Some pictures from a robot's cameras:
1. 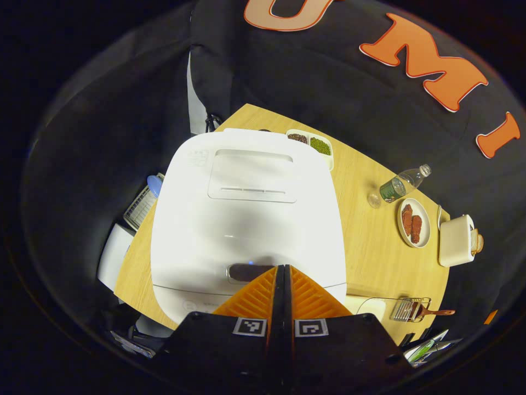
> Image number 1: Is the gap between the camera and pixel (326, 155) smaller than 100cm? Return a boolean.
True
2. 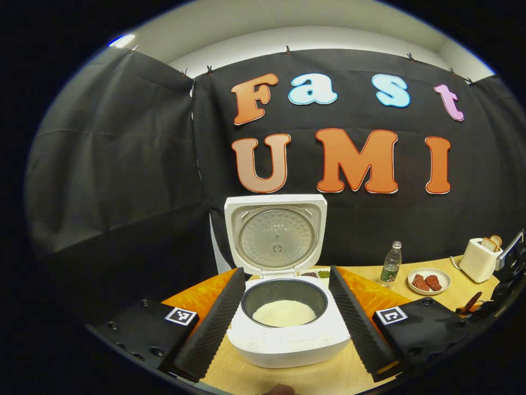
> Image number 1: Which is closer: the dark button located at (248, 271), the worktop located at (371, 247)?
That's the dark button.
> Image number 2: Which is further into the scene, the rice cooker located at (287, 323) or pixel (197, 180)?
pixel (197, 180)
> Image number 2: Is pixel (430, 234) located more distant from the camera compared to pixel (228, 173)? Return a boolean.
False
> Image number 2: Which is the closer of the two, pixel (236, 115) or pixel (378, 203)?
It looks like pixel (378, 203) is nearer.
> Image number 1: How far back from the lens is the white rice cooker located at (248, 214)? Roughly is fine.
Depth: 20cm.
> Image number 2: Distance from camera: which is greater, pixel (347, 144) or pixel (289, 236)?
Pixel (347, 144) sits farther back.
